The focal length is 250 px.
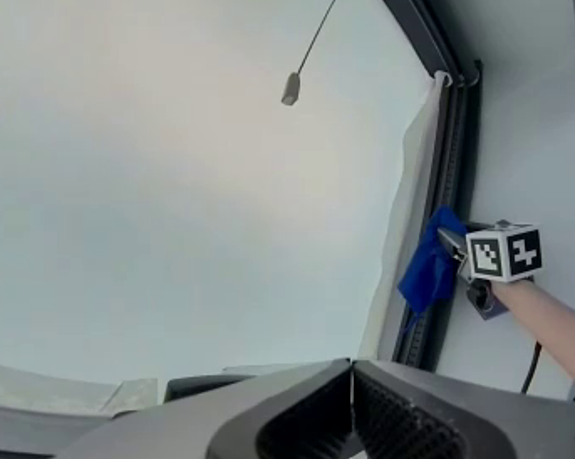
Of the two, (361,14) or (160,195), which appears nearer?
(160,195)

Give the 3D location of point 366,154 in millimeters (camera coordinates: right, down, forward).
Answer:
(126, -125, 393)

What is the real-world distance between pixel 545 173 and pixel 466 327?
1.169 feet

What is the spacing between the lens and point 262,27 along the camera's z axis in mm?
263

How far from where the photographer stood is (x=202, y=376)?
25.1 cm

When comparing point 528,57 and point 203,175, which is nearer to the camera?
point 203,175

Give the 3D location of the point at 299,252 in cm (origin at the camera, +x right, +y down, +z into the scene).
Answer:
(1.5, 3.0, 33.1)

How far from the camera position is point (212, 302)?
0.267 metres

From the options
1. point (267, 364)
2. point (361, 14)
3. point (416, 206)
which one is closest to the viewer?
point (267, 364)

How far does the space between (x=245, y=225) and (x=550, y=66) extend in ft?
2.539

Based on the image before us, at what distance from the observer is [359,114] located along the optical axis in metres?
0.375

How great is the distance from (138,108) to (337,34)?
304 millimetres

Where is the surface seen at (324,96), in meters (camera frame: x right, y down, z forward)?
(0.045, -0.187, 0.330)

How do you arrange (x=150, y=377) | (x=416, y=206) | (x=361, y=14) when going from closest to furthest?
1. (x=150, y=377)
2. (x=361, y=14)
3. (x=416, y=206)

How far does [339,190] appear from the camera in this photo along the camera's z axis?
0.365m

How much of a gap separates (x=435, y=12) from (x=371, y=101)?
24.7 cm

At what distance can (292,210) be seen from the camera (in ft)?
1.044

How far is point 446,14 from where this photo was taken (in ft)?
1.170

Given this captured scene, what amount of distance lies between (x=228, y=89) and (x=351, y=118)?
19.6 cm

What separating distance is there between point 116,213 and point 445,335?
1.787ft

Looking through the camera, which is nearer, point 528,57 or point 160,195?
point 160,195

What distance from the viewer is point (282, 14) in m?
0.274

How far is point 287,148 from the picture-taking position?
0.305 meters
